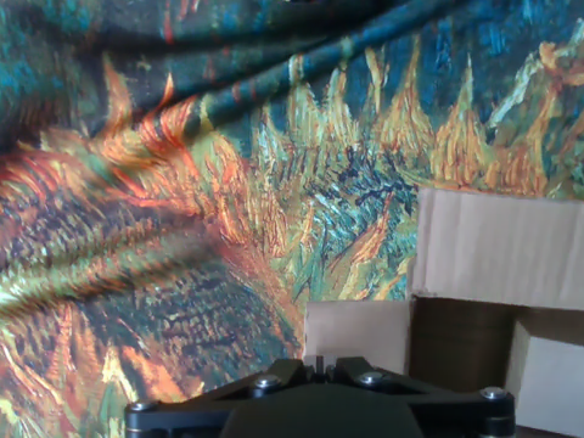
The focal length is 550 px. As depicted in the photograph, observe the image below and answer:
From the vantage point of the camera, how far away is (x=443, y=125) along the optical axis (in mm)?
398

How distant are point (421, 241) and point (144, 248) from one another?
0.837 ft

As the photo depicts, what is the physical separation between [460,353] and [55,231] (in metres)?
0.332

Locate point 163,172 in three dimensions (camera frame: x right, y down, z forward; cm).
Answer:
(-10.1, -3.7, 44.2)

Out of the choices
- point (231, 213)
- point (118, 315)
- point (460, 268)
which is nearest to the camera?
point (460, 268)

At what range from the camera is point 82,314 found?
18.31 inches

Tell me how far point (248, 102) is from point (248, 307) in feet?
0.520

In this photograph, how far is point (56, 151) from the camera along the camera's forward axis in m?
0.457

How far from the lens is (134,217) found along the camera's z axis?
44.8 cm

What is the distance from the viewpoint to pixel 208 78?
428mm

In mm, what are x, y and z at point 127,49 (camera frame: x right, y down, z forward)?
(-121, -125, 414)

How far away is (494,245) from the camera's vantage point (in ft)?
0.833

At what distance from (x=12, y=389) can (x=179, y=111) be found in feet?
0.919

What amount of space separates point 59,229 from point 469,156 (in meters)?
0.328

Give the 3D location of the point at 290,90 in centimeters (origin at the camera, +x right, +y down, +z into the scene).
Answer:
(-0.1, -9.6, 41.2)

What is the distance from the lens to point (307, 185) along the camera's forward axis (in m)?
0.420

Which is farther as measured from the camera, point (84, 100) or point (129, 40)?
point (84, 100)

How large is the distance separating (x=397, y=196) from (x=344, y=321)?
167 mm

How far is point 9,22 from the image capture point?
0.381m

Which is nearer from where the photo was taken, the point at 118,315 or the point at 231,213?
the point at 231,213

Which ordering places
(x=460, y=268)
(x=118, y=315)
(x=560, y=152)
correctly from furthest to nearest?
(x=118, y=315), (x=560, y=152), (x=460, y=268)

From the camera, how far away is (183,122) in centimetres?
40.9

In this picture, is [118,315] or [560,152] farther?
[118,315]
